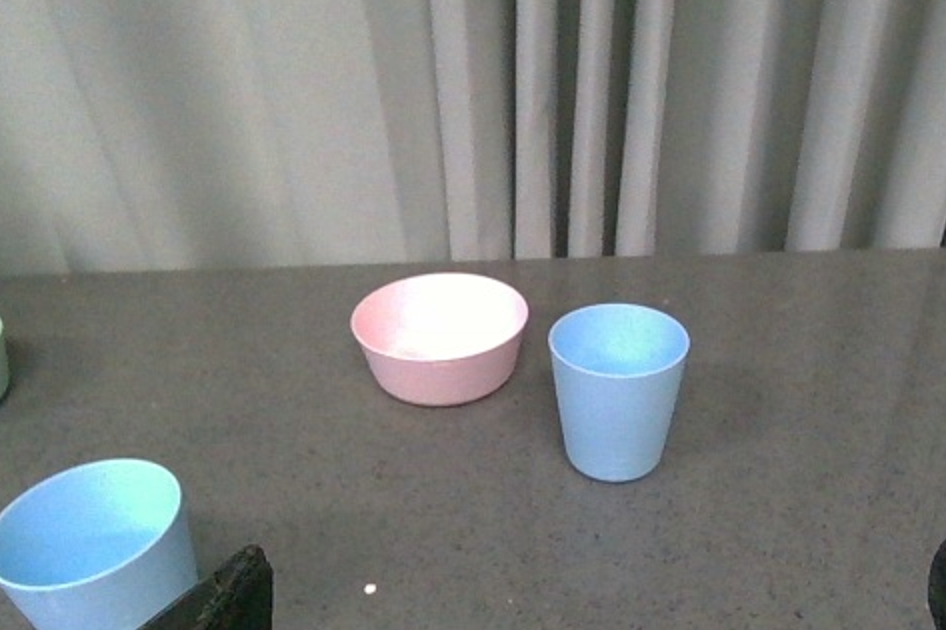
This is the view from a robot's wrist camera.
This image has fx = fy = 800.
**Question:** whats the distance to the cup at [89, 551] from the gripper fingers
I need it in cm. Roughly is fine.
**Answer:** 34

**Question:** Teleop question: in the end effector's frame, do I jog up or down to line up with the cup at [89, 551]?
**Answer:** down

